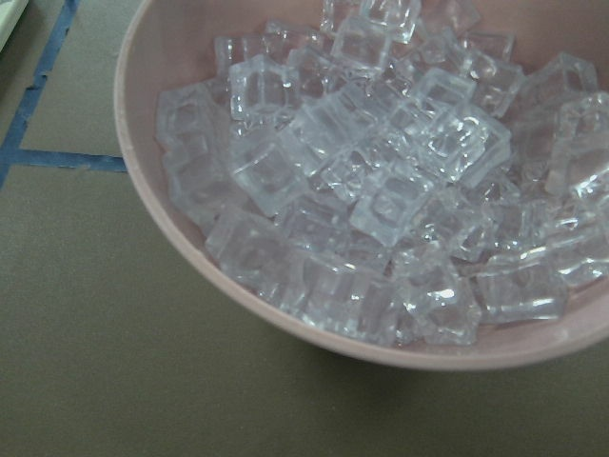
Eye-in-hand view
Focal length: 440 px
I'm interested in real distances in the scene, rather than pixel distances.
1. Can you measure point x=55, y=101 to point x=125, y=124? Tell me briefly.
Best guess: 156 mm.
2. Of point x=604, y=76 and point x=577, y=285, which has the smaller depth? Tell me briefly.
Going with point x=577, y=285.
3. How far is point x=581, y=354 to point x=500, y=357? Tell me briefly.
I'd say 124 mm.
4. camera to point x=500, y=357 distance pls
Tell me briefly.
Depth: 115 mm.
